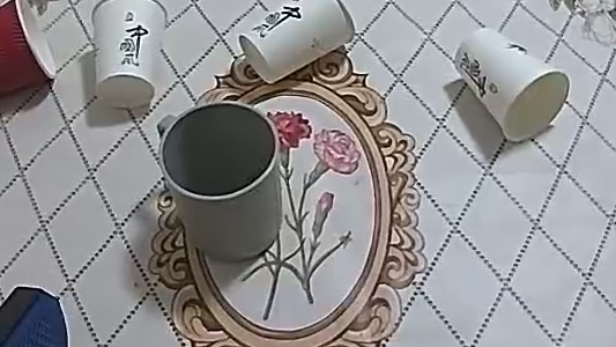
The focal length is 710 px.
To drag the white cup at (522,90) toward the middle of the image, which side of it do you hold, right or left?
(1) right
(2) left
2
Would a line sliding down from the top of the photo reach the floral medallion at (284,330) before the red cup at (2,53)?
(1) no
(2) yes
1
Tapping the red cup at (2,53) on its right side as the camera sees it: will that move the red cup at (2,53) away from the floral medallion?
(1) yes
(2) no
1
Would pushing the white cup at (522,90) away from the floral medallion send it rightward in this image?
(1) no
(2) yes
2
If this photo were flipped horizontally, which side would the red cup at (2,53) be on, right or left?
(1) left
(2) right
2
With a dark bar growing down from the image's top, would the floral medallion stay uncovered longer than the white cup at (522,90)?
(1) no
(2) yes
2
